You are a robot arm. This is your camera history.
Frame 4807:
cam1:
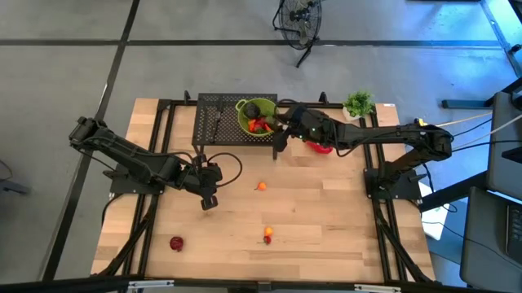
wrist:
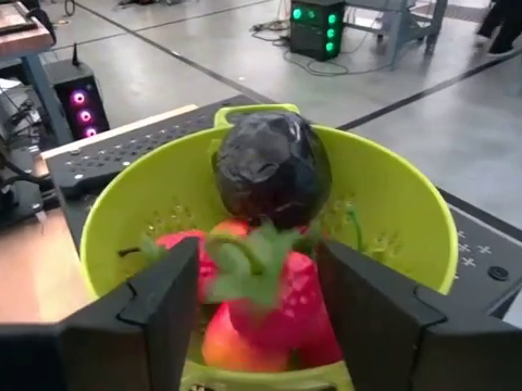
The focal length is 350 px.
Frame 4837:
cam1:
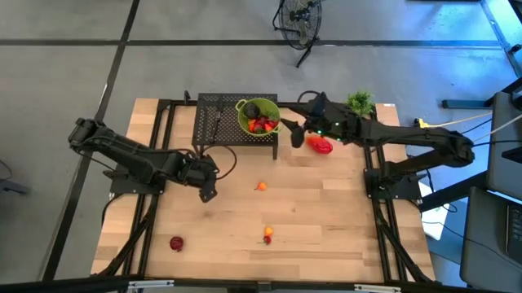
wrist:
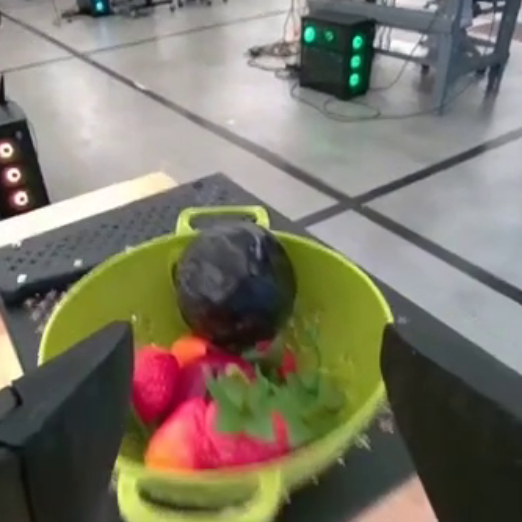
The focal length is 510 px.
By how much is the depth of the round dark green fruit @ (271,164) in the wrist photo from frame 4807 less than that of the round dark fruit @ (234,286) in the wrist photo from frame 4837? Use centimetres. 6.9 centimetres
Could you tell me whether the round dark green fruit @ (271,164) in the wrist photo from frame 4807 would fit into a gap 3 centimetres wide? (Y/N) N
